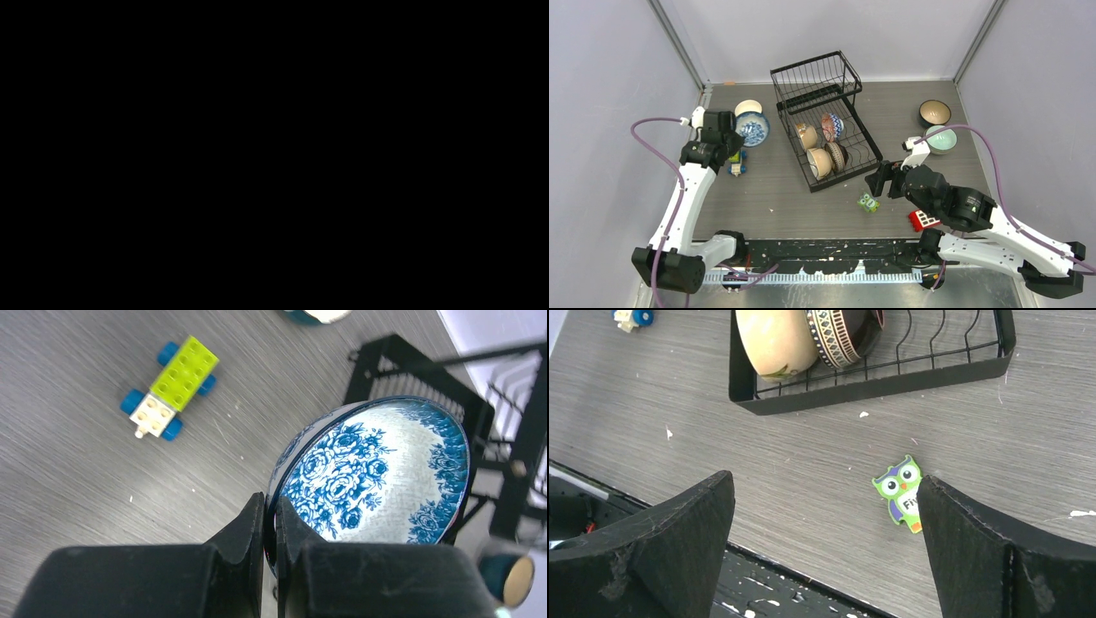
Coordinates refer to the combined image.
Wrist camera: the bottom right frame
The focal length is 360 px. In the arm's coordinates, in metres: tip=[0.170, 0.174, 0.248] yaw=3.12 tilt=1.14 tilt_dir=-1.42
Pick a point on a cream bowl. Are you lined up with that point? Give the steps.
Cream bowl: at (771, 325)
Spot straight below the gripper: (904, 507)
Gap right in the image ≈ -0.101 m
Gap up in the image ≈ 0.167 m
Image right, in the arm's axes = (cos(yaw), sin(yaw)) = (cos(3.12), sin(3.12)) = (-1.000, 0.022)
Image up, in the arm's axes = (-sin(yaw), cos(yaw)) = (-0.022, -1.000)
Move = gap right × image right + gap up × image up = -0.101 × (-1.000, 0.022) + 0.167 × (-0.022, -1.000) = (0.097, -0.169) m
New position = tip + move = (0.170, 0.174) + (0.097, -0.169) = (0.267, 0.005) m
Length of the move = √(0.097² + (-0.169)²) = 0.195 m
Lined up (within 0.02 m)? 0.195 ≥ 0.02, so no
